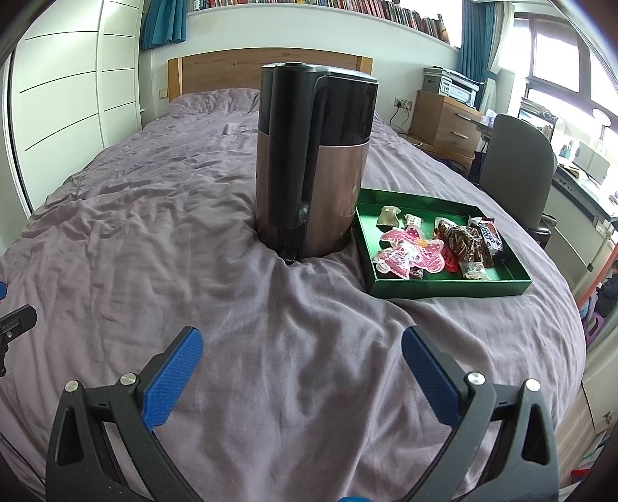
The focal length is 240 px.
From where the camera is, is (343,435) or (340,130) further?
(340,130)

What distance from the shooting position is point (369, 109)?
0.677 feet

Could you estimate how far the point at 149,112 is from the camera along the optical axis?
4.617 ft

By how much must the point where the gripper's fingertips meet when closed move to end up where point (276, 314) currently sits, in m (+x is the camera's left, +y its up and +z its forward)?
(0.025, -0.017, 0.095)

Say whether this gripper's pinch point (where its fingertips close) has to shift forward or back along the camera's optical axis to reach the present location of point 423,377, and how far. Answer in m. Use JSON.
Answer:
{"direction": "back", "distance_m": 0.049}

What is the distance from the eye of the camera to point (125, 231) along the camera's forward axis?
30.0 centimetres

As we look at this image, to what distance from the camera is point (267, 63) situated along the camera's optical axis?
4.213ft

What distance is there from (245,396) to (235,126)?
859 mm

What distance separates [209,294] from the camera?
23.8cm

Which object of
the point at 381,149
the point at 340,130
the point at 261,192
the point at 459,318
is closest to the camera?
the point at 340,130

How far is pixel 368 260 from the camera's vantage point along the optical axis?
272 mm

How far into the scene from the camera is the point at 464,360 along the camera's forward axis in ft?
0.59

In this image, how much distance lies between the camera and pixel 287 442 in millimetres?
144

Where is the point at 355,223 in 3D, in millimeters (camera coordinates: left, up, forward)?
(-78, 52, 342)

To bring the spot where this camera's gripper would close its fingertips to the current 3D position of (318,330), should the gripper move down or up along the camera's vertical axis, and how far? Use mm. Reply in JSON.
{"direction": "down", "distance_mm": 28}

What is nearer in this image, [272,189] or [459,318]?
[272,189]

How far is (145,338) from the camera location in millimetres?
191

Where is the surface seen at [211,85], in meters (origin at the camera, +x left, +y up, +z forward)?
(0.679, 1.302, 1.340)

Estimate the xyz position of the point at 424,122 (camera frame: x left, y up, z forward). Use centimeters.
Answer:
(-97.4, 108.2, 148.9)

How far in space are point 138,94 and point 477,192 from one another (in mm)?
2328

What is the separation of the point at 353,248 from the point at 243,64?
176.3 cm

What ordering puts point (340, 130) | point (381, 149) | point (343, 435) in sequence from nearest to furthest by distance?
point (343, 435)
point (340, 130)
point (381, 149)

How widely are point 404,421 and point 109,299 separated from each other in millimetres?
333

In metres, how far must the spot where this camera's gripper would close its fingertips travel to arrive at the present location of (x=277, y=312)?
0.10

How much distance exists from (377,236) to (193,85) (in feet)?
6.12

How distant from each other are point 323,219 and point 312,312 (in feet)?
0.38

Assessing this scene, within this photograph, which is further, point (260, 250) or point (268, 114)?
point (260, 250)
